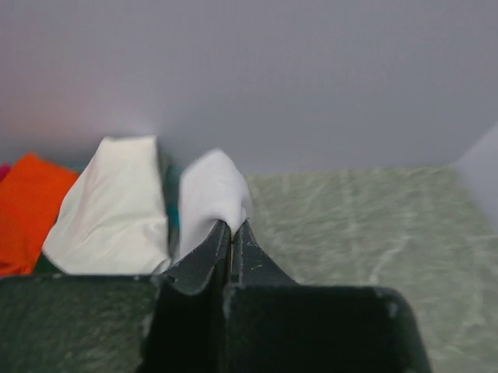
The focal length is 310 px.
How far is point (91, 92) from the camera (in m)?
0.46
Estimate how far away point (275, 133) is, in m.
0.61
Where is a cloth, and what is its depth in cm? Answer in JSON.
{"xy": [35, 186], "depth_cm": 48.0}
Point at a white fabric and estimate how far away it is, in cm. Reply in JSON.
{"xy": [110, 231], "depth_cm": 44.4}
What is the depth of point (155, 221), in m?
0.48
